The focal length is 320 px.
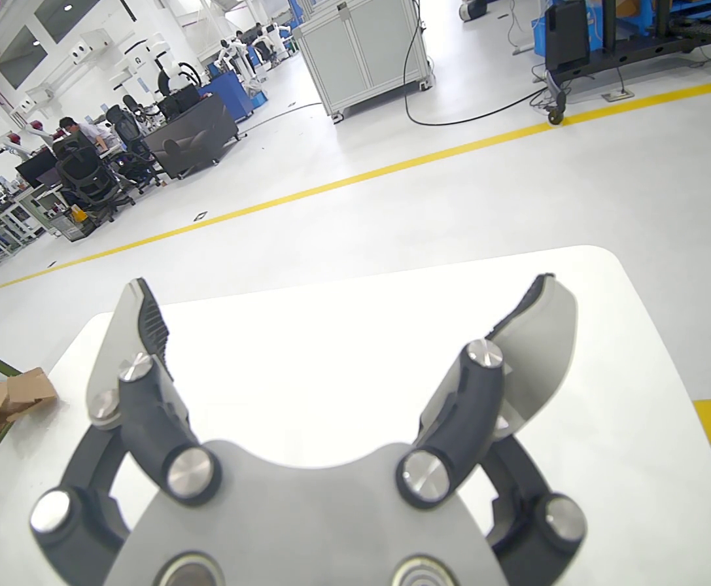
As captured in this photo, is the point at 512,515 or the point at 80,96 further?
the point at 80,96

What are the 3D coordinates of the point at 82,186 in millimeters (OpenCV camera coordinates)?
(-2655, -1020, 2596)

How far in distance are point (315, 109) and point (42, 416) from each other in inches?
136.57

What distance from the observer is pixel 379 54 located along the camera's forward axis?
2.121m

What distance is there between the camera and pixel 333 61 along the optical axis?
2161 millimetres

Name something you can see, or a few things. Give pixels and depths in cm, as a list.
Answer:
- table (333,331): 42.8 cm

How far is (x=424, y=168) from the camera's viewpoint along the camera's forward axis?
1.757m

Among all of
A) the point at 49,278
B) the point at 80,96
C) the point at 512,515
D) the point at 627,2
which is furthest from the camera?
the point at 80,96

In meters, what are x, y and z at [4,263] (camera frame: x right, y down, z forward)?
(-4.773, -0.347, 3.509)

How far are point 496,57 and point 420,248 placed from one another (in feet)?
7.771

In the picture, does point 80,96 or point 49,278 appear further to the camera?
point 80,96

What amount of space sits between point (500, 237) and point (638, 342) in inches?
40.96

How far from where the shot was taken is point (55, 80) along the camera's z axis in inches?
147.36

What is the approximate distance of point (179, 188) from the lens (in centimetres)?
309.5

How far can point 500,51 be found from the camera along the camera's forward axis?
101.44 inches

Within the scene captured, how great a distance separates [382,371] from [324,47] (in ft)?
8.523

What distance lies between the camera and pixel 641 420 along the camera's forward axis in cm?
25.8

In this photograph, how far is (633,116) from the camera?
4.579 feet
